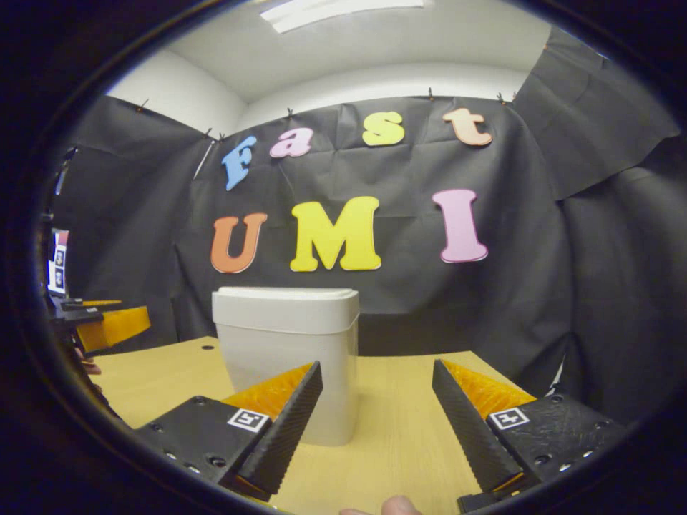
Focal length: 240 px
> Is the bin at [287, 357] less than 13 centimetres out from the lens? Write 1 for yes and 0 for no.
0
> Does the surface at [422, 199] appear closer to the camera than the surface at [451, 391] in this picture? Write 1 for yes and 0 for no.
0
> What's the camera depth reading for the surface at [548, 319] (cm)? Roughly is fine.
54 centimetres.
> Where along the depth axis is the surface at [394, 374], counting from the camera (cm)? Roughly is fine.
59 centimetres.
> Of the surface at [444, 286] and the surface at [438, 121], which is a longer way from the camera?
The surface at [438, 121].
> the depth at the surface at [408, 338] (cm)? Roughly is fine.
74 centimetres.
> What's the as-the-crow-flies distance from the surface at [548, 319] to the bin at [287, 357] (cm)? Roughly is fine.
85 centimetres.
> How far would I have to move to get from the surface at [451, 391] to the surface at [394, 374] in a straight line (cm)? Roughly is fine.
59 centimetres.
